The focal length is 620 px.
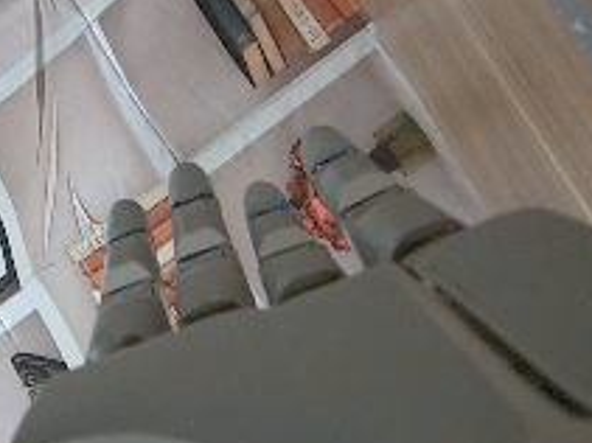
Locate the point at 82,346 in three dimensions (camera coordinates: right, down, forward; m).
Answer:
(-0.185, 0.101, 0.526)

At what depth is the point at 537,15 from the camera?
0.293 m

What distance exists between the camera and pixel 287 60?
529mm

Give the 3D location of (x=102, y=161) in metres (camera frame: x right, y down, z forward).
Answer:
(-0.168, -0.047, 0.522)

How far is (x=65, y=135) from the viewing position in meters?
0.526

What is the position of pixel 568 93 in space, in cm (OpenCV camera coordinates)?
(10.9, -5.2, 31.0)

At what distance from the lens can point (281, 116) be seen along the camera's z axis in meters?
0.529

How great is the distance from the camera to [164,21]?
1.704 feet

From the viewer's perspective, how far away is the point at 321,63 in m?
0.530

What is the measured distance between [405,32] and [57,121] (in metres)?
0.293

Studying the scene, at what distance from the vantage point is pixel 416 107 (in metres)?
0.529

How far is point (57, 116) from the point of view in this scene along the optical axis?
52.8 cm

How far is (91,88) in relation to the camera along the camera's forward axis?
524mm
